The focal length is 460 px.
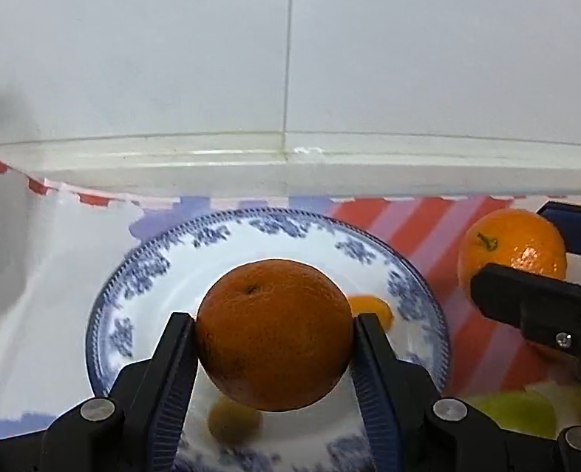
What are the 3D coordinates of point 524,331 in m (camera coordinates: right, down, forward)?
(0.068, 0.028, 0.118)

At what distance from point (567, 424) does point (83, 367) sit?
11.79 inches

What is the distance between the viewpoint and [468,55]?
1.041ft

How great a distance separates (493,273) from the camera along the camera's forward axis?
12.8 centimetres

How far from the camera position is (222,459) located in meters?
0.203

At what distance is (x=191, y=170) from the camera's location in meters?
0.347

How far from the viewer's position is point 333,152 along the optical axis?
365 mm

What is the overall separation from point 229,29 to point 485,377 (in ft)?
0.939

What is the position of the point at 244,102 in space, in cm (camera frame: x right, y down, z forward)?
(-3.4, -10.0, 33.0)

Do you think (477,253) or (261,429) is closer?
(477,253)

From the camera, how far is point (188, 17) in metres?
0.281

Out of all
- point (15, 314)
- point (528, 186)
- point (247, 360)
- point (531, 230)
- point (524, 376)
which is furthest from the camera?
point (528, 186)

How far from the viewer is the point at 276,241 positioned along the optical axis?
0.334 metres

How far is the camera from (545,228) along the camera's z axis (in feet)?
0.463

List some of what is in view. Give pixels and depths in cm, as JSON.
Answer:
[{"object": "plate", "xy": [121, 336], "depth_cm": 25.5}]

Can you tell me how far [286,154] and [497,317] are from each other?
0.827 feet

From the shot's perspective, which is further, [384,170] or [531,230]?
[384,170]

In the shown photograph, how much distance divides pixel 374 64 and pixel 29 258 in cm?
29.7
